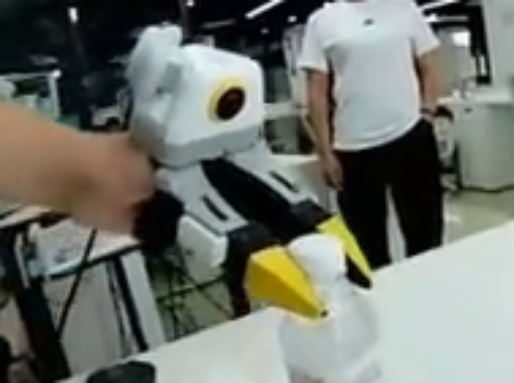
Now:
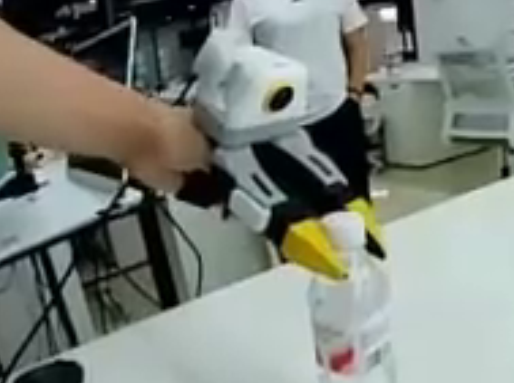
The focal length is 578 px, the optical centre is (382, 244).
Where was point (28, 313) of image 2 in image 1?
[101, 323]
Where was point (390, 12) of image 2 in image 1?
[462, 36]
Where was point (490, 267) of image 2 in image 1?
out of view
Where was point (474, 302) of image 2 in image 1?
out of view
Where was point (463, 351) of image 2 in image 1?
out of view
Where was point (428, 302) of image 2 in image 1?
[495, 313]
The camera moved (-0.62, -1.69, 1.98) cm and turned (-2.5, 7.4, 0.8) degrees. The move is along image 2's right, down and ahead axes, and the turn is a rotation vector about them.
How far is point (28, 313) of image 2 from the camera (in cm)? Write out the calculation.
Match in image 1: (101, 323)
Lens distortion: too large to triangulate
Depth ≈ 179.0 cm
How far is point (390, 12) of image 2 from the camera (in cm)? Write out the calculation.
Match in image 1: (462, 36)
Lens distortion: too large to triangulate
Depth ≈ 512.9 cm
